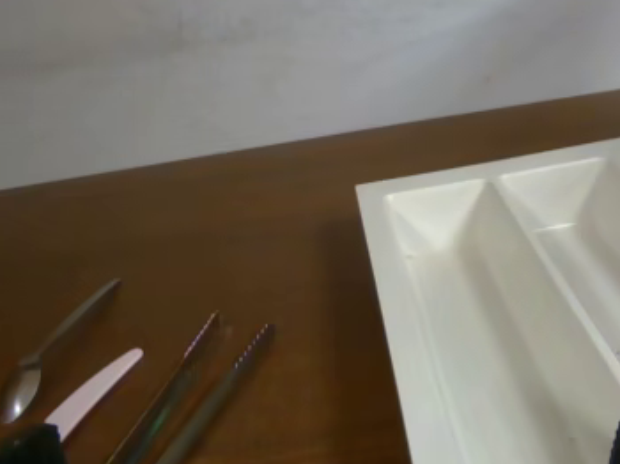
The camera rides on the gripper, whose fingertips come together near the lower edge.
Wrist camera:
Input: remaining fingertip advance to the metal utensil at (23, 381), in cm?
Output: That'd be 21.4 centimeters.
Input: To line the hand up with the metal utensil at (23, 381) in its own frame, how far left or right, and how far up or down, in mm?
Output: It's 200 millimeters to the left and 161 millimeters down in the gripper's frame.
